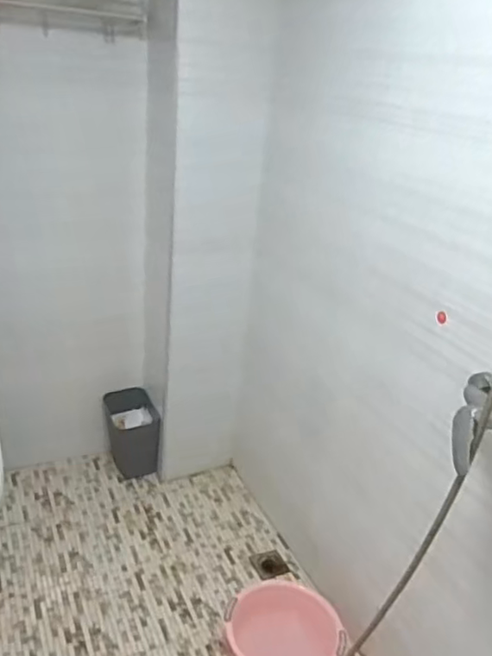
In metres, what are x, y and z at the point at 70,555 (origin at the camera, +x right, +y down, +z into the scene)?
(-0.507, 0.657, 1.646)

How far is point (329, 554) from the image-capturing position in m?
1.609

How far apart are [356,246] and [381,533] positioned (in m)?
0.674

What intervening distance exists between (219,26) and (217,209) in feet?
1.457

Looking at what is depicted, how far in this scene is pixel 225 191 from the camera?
1.641 meters

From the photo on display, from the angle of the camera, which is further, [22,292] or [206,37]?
[22,292]

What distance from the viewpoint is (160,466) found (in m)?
1.950

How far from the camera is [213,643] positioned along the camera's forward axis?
4.783 ft

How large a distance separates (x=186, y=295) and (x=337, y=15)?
804 millimetres

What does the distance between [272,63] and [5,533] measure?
58.72 inches

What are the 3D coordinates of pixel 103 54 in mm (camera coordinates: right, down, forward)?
(-384, -730, 1609)

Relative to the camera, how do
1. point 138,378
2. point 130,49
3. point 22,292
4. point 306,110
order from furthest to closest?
point 138,378 → point 22,292 → point 130,49 → point 306,110

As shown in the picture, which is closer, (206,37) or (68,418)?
(206,37)

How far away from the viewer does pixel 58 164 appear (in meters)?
1.728

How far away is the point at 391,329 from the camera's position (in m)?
1.308

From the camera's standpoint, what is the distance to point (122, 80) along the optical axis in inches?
65.29

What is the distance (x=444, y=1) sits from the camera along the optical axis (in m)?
1.088

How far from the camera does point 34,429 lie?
1.928 metres

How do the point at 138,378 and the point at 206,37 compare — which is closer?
the point at 206,37

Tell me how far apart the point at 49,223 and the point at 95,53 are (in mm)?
493

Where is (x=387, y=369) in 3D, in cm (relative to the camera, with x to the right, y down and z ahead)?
(32.0, 9.6, 133.1)

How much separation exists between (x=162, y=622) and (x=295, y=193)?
1.167 metres

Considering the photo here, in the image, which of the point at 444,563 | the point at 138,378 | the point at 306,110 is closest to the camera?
the point at 444,563
